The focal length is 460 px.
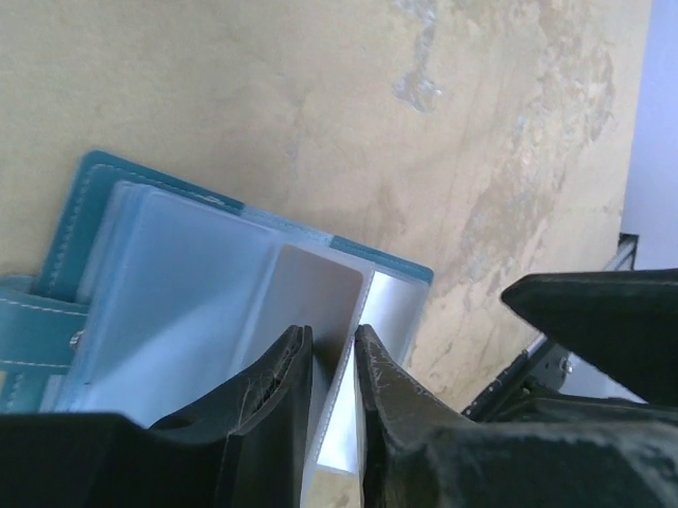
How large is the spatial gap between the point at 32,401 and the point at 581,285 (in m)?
0.165

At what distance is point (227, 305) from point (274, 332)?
0.072 ft

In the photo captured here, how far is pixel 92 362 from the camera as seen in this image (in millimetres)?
145

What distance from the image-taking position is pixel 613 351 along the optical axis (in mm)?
129

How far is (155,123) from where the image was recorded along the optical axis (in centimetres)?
15.1

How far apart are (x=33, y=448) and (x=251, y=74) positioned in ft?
0.521

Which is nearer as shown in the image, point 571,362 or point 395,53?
point 395,53

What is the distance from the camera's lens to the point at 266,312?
0.178m

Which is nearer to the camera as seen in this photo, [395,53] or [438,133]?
[395,53]

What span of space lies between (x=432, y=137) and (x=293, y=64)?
3.84 inches

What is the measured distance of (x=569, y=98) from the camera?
34.9 centimetres

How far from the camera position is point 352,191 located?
0.217 m

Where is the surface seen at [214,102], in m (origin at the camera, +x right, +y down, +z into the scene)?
(-0.044, -0.054, 0.162)

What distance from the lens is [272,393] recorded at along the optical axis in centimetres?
8.8

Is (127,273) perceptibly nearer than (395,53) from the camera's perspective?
Yes

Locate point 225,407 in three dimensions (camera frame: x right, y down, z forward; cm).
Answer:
(-2.0, 2.7, 7.9)

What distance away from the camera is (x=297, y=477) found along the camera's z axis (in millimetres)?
113
